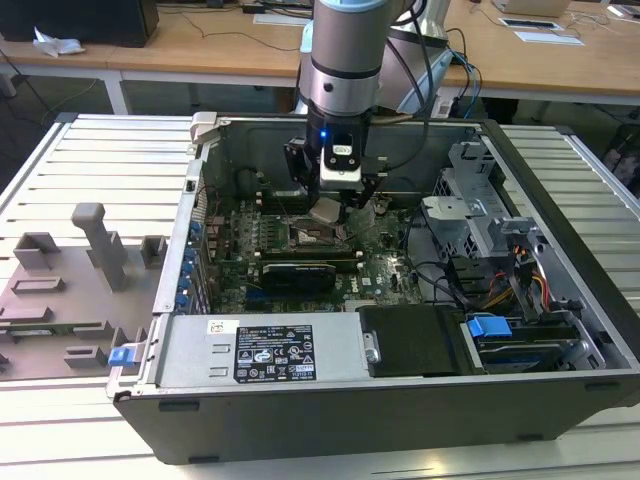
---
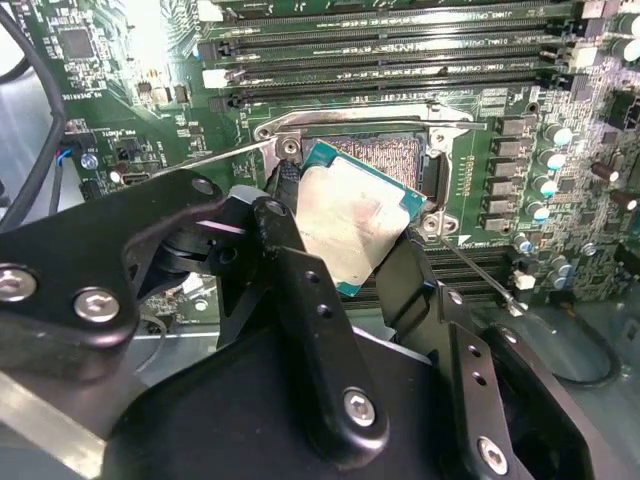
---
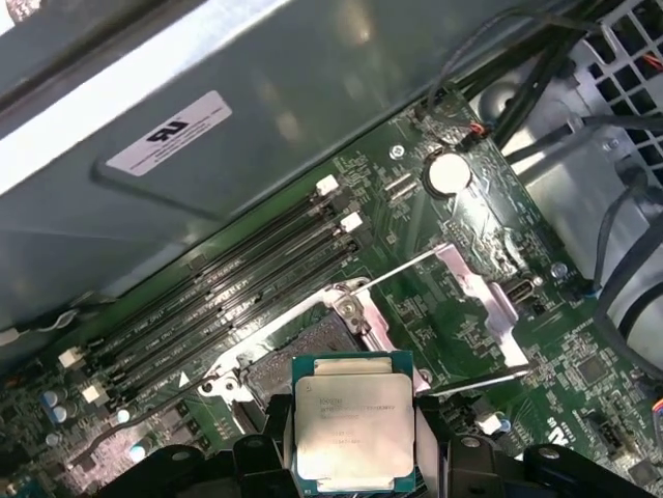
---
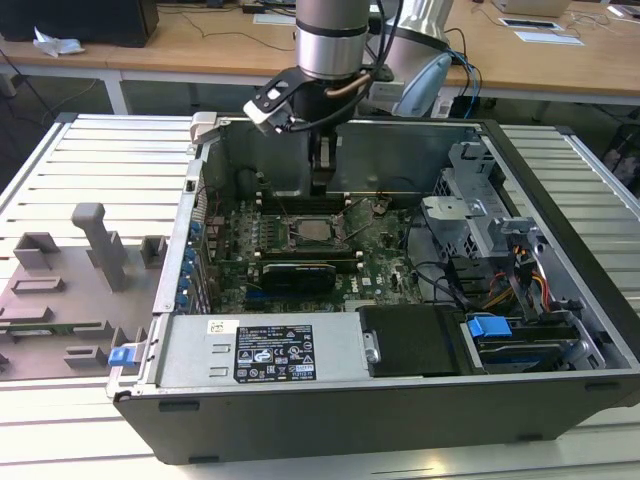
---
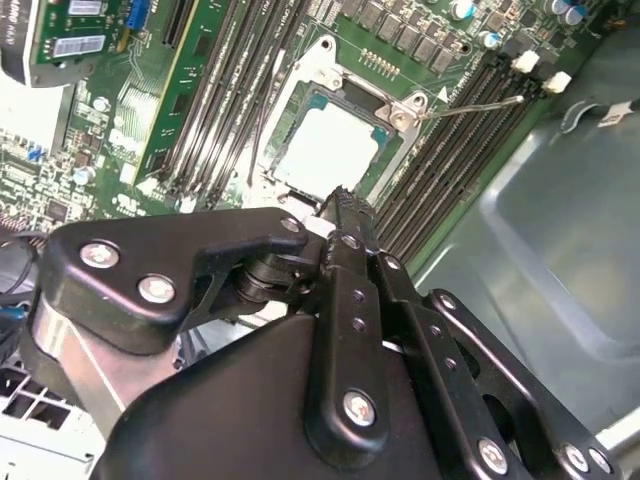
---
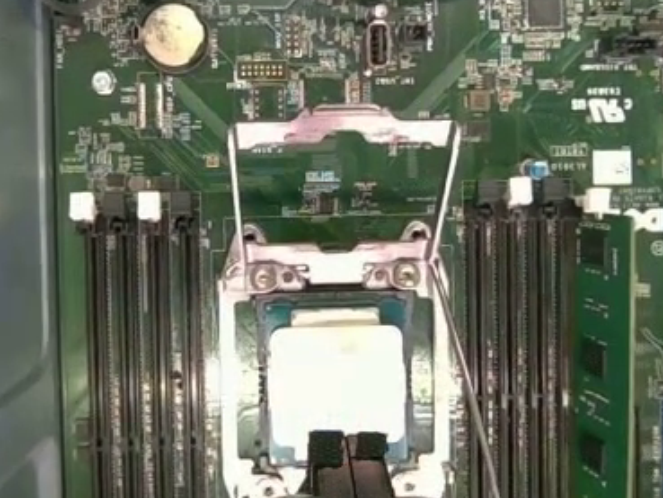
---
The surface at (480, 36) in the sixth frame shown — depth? 233 mm.
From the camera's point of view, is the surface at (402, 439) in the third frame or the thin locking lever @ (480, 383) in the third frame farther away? The thin locking lever @ (480, 383) in the third frame.
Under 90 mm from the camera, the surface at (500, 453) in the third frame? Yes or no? No.
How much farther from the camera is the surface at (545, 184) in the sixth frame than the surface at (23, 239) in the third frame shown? 119 mm.
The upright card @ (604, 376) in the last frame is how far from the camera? 223 mm.
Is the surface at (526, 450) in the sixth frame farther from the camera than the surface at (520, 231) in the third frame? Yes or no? Yes.
